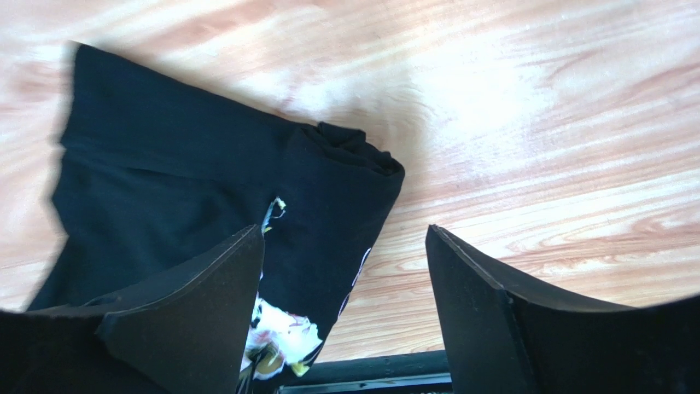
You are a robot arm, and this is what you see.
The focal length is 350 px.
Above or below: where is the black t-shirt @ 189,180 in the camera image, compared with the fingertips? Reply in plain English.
The black t-shirt @ 189,180 appears above the fingertips in the camera image.
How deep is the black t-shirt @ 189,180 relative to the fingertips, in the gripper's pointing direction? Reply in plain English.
Looking down the gripper's axis, the fingertips are behind the black t-shirt @ 189,180 by 3.5 inches.
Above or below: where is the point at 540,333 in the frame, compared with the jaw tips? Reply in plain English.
In the frame, the point at 540,333 is below the jaw tips.
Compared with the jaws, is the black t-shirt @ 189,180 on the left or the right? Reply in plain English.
Horizontally, the black t-shirt @ 189,180 is offset from the gripper to the left.
